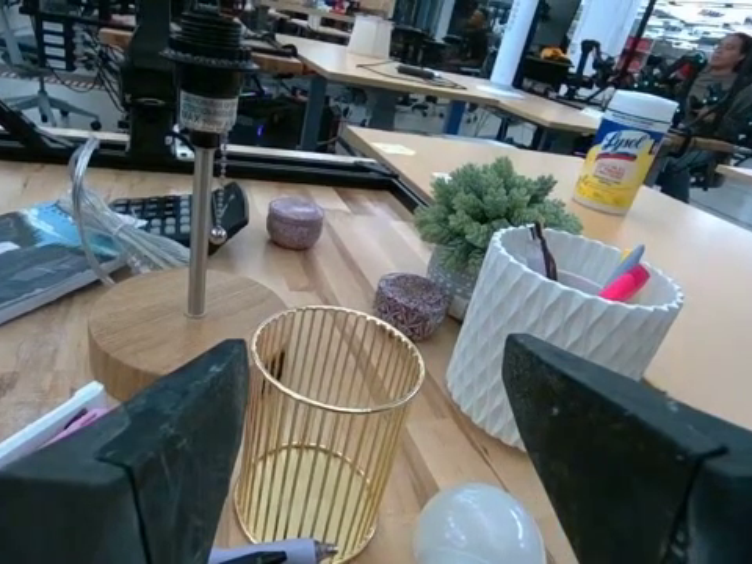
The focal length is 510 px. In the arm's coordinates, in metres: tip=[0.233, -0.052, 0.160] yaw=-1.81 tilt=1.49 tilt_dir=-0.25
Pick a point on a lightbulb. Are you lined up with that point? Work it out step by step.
Lightbulb: at (481, 530)
Where the gripper would land if lowered straight down: below the image
Offset right in the image ≈ 0.077 m
Offset up in the image ≈ 0.064 m
Image right, in the arm's axes = (cos(yaw), sin(yaw)) = (cos(-1.81), sin(-1.81)) = (-0.237, -0.972)
Image up, in the arm's axes = (-sin(yaw), cos(yaw)) = (0.972, -0.237)
Move = offset right * image right + offset up * image up = 0.077 * (-0.237, -0.972) + 0.064 * (0.972, -0.237) = (0.044, -0.090) m
Target = tip + move = (0.233, -0.052) + (0.044, -0.090) = (0.277, -0.142) m
Distance to move = sqrt(0.044^2 + (-0.090)^2) = 0.100 m
Lined up (within 0.02 m)? 0.100 >= 0.02, so no
